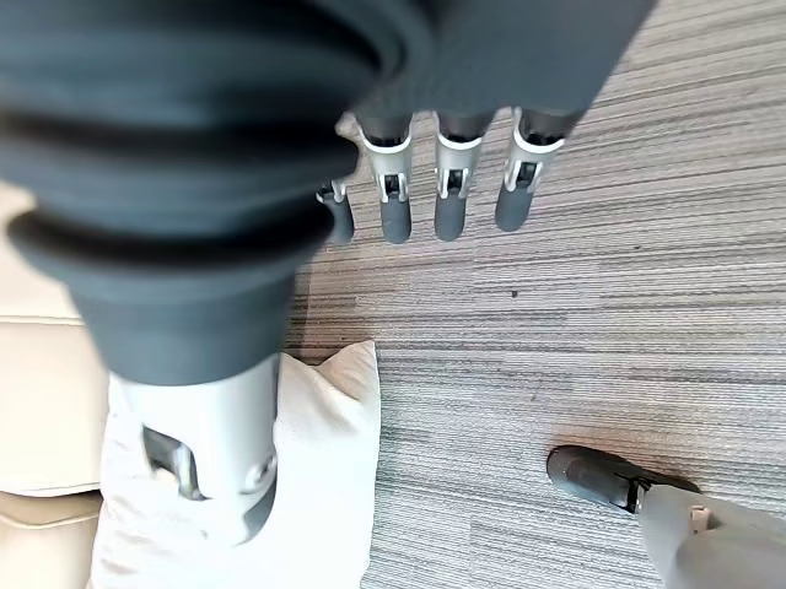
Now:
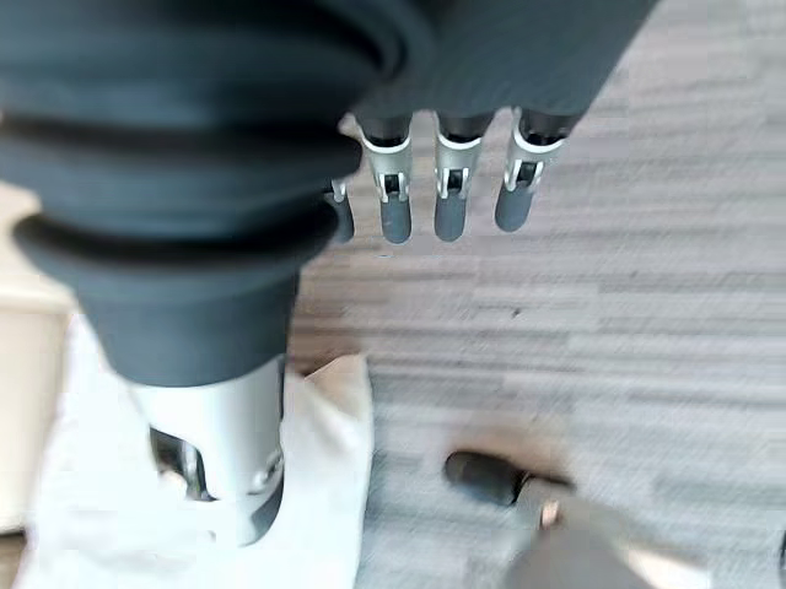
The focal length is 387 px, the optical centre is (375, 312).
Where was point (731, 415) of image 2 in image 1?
[741, 391]
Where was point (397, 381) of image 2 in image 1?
[404, 363]
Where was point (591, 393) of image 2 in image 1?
[590, 371]
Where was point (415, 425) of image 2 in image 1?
[422, 404]
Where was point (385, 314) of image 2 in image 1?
[392, 302]
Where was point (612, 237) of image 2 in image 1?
[615, 209]
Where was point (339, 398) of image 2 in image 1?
[347, 382]
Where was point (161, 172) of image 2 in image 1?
on the gripper
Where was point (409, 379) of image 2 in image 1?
[415, 362]
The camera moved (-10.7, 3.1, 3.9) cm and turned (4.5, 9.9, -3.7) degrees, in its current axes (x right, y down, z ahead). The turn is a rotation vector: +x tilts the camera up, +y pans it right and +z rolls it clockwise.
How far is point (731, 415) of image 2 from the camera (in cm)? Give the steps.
Same point in image 1: (741, 391)
Lens distortion: small
Corrected for the turn = (741, 391) rotated by (-4.5, -9.9, 3.7) degrees = (631, 430)
Disparity in x = 631 − 731 = -100 px
Pixels from centre = 631 − 375 = 256 px
Depth = (focal length × move right − pixels from centre × move ahead) ÷ disparity = (387 × (-10.7) − 256 × 3.9) ÷ (-100) = (-4140.9 − 998.4) ÷ (-100) = -5139.3 ÷ (-100) = 51.4 cm
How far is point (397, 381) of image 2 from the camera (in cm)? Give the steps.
Same point in image 1: (404, 363)
Lens distortion: small
Corrected for the turn = (404, 363) rotated by (-4.5, -9.9, 3.7) degrees = (332, 394)
Disparity in x = 332 − 397 = -65 px
Pixels from centre = 332 − 375 = -43 px
Depth = (focal length × move right − pixels from centre × move ahead) ÷ disparity = (387 × (-10.7) − (-43) × 3.9) ÷ (-65) = (-4140.9 − (-167.7)) ÷ (-65) = -3973.2 ÷ (-65) = 61.1 cm
